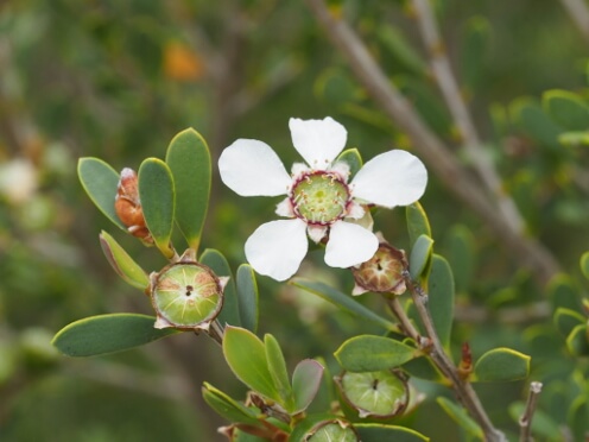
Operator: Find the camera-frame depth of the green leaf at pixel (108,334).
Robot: Close to 12.9 cm.
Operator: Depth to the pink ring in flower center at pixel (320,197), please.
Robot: About 13.2 cm.
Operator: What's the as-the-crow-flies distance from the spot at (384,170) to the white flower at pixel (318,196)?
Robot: It's about 0.8 cm.
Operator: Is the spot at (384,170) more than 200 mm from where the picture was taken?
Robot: nope
